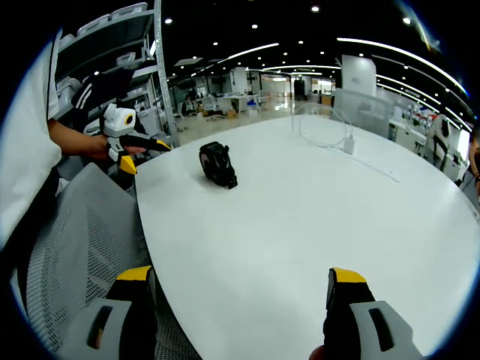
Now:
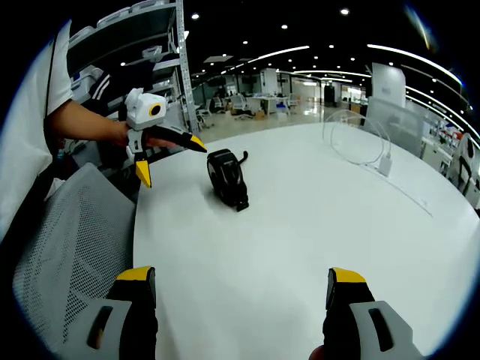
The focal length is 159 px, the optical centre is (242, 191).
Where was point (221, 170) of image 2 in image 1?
[214, 157]
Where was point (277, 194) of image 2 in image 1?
[258, 174]
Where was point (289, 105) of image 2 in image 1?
[260, 102]
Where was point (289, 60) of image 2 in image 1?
[259, 58]
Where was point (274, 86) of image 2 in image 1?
[244, 84]
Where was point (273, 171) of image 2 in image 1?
[252, 158]
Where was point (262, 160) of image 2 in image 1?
[241, 150]
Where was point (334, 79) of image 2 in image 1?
[304, 73]
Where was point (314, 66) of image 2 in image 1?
[283, 62]
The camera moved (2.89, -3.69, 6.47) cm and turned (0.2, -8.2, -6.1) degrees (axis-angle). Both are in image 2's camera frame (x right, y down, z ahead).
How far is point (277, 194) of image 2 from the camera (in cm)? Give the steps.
Same point in image 1: (258, 174)
Lens distortion: small
Corrected for the turn = (258, 174) rotated by (-0.2, 8.2, 6.1) degrees = (283, 177)
Disparity in y = 177 - 194 = -17 px
Pixels from centre = 177 - 191 = -14 px
Depth = (focal length * move down - pixels from centre * move ahead) / disparity = (159 * (-3.69) - (-14) * 6.47) / (-17) = (-586.71 - (-90.58)) / (-17) = -496.13 / (-17) = 29.2 cm
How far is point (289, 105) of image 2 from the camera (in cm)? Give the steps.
Same point in image 1: (260, 102)
Lens distortion: too large to triangulate
Estimated depth: about 429.5 cm
